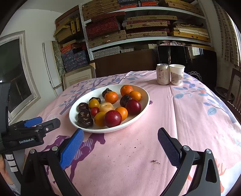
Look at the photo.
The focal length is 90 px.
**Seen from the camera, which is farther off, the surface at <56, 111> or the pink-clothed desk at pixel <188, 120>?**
The surface at <56, 111>.

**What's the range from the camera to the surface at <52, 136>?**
About 0.227 meters.

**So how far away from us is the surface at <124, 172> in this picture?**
About 0.127 meters.

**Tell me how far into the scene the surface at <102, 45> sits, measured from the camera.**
About 1.055 meters.

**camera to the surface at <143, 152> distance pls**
About 0.156 meters.

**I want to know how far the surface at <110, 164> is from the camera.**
About 0.145 meters.

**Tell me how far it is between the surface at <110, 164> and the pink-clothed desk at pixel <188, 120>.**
About 0.200 meters.

